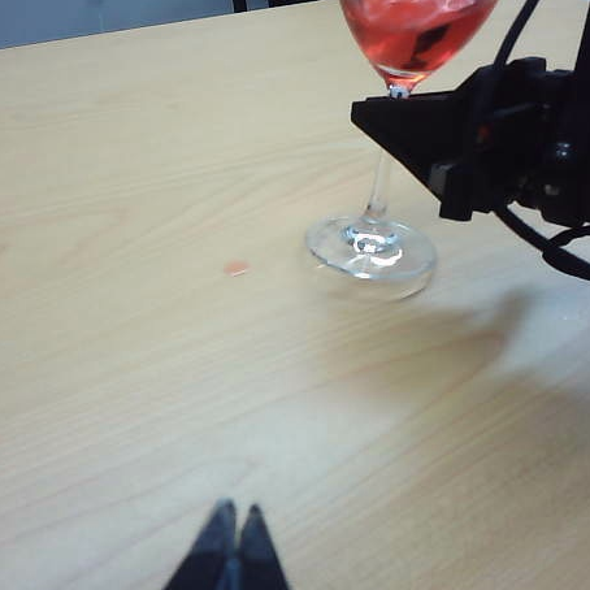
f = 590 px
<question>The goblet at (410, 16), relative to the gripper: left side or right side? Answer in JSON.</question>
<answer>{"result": "right"}</answer>
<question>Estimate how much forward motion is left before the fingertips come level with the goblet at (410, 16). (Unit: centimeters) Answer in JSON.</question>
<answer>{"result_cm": 20.4}</answer>
